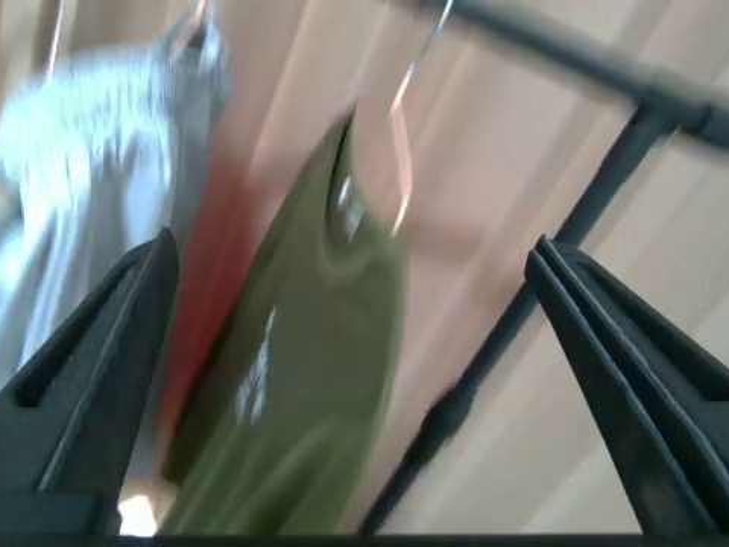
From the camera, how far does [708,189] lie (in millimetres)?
613

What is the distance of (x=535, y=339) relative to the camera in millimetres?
736

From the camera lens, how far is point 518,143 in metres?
0.559

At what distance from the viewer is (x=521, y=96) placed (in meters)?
0.529

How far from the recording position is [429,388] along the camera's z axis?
2.531ft

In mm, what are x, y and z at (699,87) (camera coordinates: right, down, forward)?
(350, -195, 548)

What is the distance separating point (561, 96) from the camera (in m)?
0.532

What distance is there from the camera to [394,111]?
53.4 cm

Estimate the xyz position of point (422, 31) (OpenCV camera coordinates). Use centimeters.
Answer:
(5.7, -24.1, 49.7)

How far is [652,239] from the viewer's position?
648 mm

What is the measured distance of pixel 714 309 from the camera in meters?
0.706
